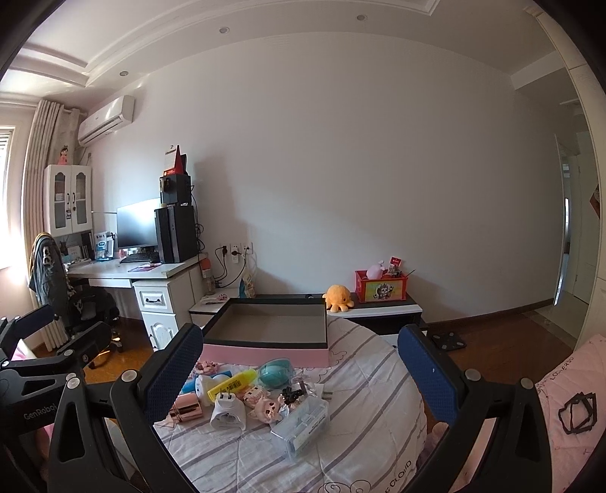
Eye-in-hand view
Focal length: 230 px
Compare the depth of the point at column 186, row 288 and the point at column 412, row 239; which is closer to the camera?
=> the point at column 186, row 288
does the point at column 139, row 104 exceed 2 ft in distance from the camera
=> yep
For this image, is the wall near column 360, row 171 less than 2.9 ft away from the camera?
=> nope
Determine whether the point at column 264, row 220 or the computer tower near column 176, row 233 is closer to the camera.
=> That would be the computer tower near column 176, row 233.
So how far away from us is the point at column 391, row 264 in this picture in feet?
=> Roughly 5.3 ft.
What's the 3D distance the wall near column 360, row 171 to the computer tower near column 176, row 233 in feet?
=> Roughly 4.3 ft in a straight line.
